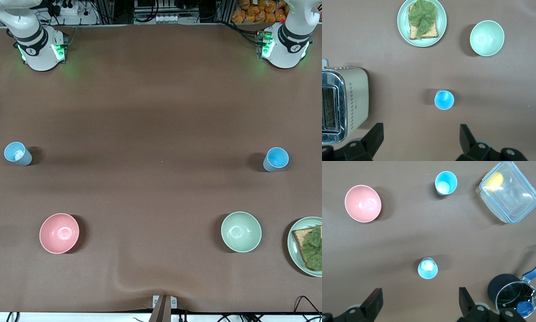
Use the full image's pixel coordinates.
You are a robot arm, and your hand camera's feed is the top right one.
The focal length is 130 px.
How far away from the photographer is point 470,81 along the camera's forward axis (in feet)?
1.913

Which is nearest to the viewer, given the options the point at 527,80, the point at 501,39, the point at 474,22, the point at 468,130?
the point at 468,130

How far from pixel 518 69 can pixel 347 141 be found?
86.9 centimetres

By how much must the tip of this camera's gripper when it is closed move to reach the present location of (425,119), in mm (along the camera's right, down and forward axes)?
(-13, 116, 446)

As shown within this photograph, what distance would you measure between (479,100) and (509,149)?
20.76 inches

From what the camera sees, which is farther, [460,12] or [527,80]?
[527,80]

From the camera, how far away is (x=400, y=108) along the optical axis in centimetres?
60.0

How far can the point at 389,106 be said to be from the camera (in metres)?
0.599

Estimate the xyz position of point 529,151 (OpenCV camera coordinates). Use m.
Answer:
(0.493, 0.344, 0.638)

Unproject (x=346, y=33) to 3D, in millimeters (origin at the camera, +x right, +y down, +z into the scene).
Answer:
(-356, -205, 548)

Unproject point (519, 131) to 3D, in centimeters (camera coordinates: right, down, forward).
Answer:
(43.1, 23.8, 62.1)

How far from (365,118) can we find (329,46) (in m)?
0.350

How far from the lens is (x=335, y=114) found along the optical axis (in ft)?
1.371

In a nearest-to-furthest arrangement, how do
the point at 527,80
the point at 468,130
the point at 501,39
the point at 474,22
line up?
the point at 468,130
the point at 501,39
the point at 474,22
the point at 527,80

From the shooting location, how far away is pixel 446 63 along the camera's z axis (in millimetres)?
570

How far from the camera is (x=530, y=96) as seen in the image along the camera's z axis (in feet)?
1.951

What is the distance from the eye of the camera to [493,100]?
0.596 m

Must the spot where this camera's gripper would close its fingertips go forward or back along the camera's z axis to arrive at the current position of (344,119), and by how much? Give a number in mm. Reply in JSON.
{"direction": "forward", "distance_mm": 256}

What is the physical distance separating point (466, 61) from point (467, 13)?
0.655 feet

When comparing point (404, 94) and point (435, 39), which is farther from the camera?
point (404, 94)

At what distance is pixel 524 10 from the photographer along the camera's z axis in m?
0.537

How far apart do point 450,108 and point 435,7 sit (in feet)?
1.439

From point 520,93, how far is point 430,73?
425 millimetres

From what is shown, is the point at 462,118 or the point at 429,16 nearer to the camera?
the point at 429,16

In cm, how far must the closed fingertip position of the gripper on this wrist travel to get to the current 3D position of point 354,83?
39.5

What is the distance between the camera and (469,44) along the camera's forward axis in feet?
1.832

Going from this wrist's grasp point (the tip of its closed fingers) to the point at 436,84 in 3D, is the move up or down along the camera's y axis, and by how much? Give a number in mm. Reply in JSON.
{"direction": "up", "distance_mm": 50}
